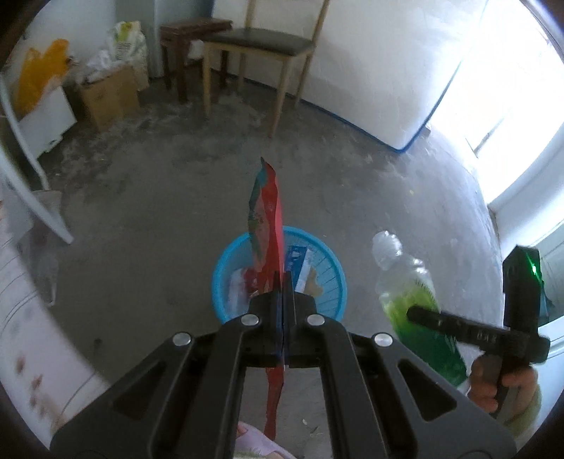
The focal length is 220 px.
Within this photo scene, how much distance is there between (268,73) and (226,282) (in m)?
1.187

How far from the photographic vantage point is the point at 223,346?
0.209 ft

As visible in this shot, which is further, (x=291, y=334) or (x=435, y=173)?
(x=435, y=173)

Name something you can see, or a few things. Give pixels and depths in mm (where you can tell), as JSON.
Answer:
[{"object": "wooden chair", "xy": [261, 46], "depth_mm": 559}, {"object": "cardboard box", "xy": [105, 95]}, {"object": "dark stool", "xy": [190, 31]}, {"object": "blue bin", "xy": [327, 293], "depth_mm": 428}, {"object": "flat red snack bag", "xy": [269, 226]}, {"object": "white mattress", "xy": [387, 71], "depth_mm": 759}]

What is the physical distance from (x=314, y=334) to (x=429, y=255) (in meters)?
0.910

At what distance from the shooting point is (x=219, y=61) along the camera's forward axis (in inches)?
41.25

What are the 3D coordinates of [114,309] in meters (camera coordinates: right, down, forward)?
(-0.487, 0.244, 0.447)

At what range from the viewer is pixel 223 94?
1030 millimetres

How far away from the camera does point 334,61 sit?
832 mm

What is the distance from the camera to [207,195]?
2.261ft

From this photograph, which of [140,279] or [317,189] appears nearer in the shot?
[140,279]

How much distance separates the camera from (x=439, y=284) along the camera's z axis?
694 millimetres

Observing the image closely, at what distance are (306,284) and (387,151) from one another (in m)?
0.955

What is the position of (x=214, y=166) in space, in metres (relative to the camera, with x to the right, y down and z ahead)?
(-0.256, -0.214, 0.754)

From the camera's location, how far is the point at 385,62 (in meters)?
0.730

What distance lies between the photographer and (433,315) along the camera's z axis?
0.147 metres

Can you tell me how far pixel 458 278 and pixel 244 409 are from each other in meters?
0.994

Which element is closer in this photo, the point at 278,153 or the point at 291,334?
the point at 291,334
